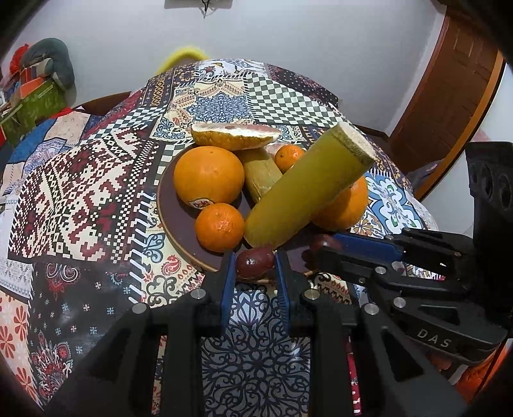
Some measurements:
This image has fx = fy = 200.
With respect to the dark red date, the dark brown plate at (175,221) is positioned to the left in the frame.
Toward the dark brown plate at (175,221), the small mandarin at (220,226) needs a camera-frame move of 4.1 cm left, 0.2 cm up and 1.5 cm forward.
